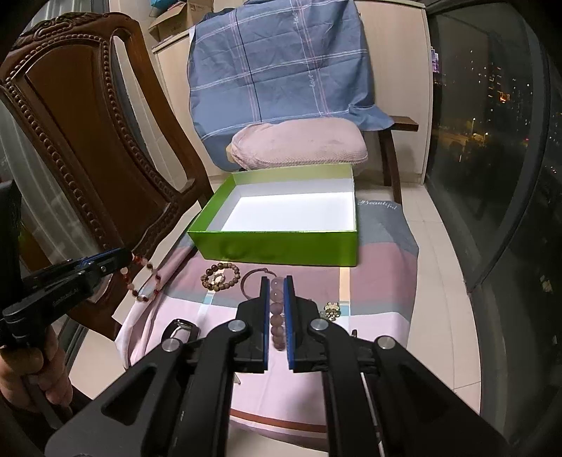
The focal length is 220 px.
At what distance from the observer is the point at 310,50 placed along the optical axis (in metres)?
0.76

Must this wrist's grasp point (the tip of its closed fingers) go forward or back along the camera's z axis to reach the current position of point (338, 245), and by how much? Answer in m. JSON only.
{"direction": "forward", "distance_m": 0.155}

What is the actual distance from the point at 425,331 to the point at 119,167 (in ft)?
3.02

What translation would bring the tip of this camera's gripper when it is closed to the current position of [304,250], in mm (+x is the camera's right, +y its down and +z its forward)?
(38, -6, 178)

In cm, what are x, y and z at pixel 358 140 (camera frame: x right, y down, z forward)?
(21.9, -23.9, 52.3)

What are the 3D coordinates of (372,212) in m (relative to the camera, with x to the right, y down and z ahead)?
(0.181, -0.030, 0.382)

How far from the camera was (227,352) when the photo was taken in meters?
0.06

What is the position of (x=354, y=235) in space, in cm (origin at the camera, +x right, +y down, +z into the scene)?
(9.9, 0.9, 26.7)

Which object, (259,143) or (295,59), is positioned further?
(295,59)

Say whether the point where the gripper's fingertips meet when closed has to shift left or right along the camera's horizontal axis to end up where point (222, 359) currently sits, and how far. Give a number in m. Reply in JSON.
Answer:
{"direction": "left", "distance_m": 0.018}

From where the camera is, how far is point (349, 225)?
0.38m

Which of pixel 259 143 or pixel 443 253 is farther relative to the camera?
pixel 443 253

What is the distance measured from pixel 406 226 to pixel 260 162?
36.3cm

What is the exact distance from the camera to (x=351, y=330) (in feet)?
0.78

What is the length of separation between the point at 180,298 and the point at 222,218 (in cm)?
19.4

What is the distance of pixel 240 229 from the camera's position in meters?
0.44

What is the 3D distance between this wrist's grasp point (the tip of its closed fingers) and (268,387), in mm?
167

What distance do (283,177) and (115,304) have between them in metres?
0.41

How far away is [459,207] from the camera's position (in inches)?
28.45

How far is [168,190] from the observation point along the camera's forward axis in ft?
1.25

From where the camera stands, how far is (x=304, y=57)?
2.585 ft

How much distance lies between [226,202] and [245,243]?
176 mm

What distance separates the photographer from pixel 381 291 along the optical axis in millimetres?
264

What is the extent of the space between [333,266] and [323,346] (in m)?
0.26

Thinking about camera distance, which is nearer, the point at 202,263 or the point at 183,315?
the point at 183,315

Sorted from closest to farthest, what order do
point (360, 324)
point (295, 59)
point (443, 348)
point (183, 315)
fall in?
point (360, 324) < point (183, 315) < point (443, 348) < point (295, 59)

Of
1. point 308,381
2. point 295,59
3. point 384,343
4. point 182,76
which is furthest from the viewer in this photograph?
point 182,76
